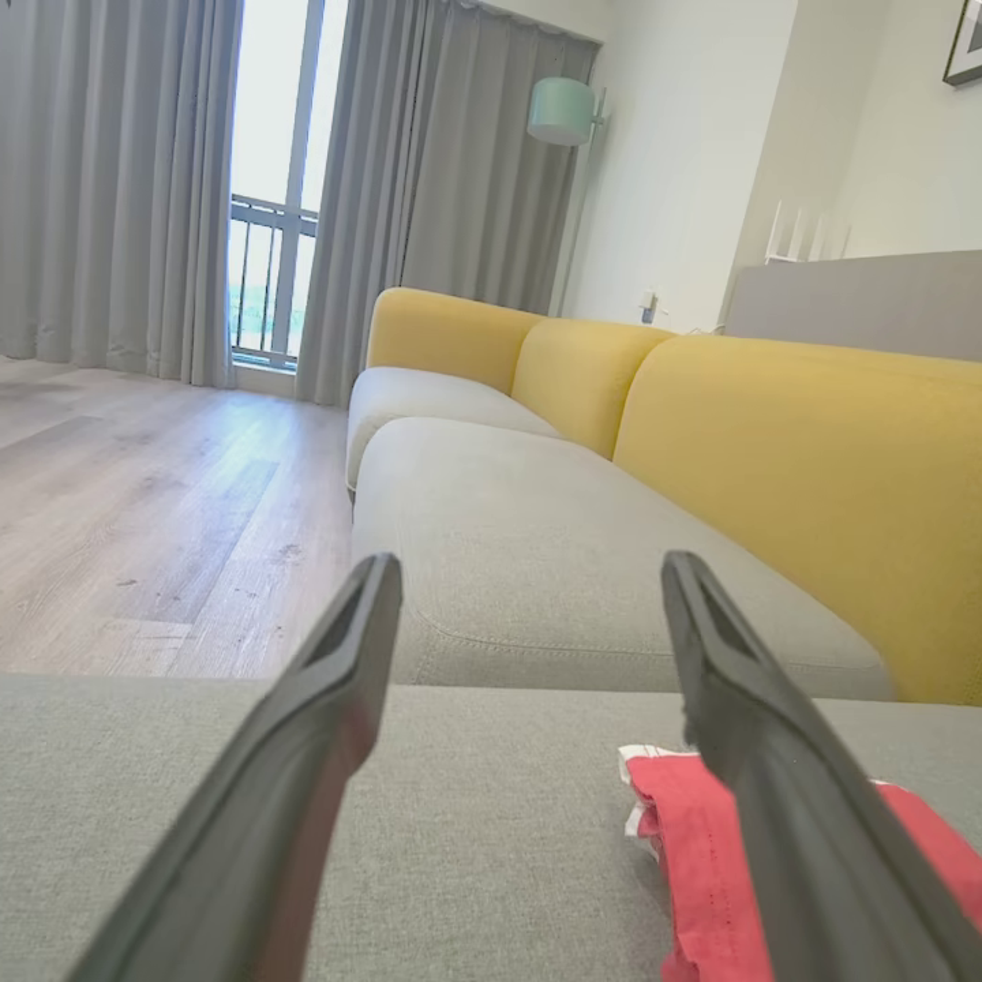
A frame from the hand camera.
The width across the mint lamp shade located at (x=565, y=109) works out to 0.32m.
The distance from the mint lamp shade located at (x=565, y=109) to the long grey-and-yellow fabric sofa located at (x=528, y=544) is 2.82m.
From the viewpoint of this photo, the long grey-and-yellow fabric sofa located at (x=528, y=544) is 0.77m away.
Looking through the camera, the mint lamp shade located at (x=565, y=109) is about 2.90m away.
